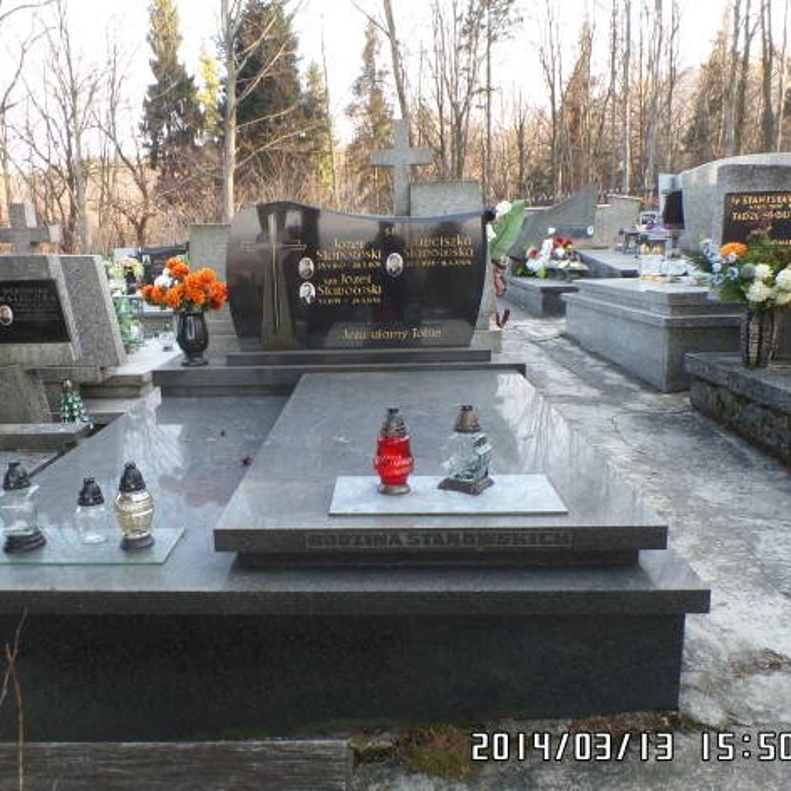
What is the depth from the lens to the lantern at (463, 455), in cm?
195.2
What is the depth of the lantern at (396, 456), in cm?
204.4
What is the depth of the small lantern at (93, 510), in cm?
199.0
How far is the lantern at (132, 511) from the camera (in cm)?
195.3
